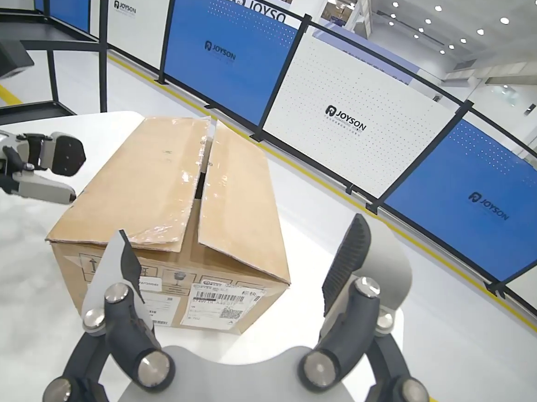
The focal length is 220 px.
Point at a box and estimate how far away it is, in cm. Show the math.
Position in the image: (197, 257)
Opposite edges: (66, 211), (280, 231)
Apparent size = sqrt((280 - 66)**2 + (231 - 211)**2) = 215 px
Physical size ~ 24.0 cm
Distance = focal length * physical size / apparent size = 220 * 24.0 / 215 = 24.6 cm
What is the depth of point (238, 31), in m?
1.992
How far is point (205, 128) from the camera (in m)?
0.393
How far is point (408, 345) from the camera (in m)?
1.238
